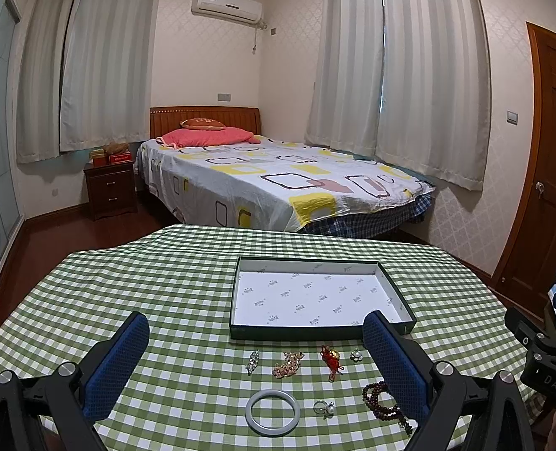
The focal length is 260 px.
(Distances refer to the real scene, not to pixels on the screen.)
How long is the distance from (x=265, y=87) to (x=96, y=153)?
6.817 feet

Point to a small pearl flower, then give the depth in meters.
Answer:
(356, 355), 0.359 meters

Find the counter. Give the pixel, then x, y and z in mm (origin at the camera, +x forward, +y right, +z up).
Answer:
(172, 273), at (523, -230, -104)

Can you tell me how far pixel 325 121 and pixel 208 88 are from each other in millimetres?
1369

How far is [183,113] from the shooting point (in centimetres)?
240.6

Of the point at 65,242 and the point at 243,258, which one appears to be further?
the point at 65,242

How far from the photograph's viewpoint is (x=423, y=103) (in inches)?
59.90

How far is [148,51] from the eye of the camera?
5.964 ft

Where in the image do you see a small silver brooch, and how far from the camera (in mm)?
[252,361], 342 mm

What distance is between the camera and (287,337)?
0.38 meters

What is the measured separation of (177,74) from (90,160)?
1270mm

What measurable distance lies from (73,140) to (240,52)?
2141 millimetres

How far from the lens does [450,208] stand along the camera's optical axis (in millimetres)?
1631

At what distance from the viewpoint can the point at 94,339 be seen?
31.7 cm

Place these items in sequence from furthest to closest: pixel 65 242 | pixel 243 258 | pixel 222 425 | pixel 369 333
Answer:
pixel 65 242 → pixel 243 258 → pixel 222 425 → pixel 369 333

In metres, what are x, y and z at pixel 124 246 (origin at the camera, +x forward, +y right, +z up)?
(0.643, -0.435, -0.056)

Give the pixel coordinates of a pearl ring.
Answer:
(324,407)

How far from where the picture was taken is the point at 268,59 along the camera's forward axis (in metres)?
2.72

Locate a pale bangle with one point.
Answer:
[273,407]

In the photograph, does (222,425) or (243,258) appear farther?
(243,258)

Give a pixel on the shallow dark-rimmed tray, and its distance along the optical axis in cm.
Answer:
[315,334], 38.2 cm

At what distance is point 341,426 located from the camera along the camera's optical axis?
24.7 centimetres

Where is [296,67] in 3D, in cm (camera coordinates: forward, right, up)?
(245.2, 23.1, 173.2)
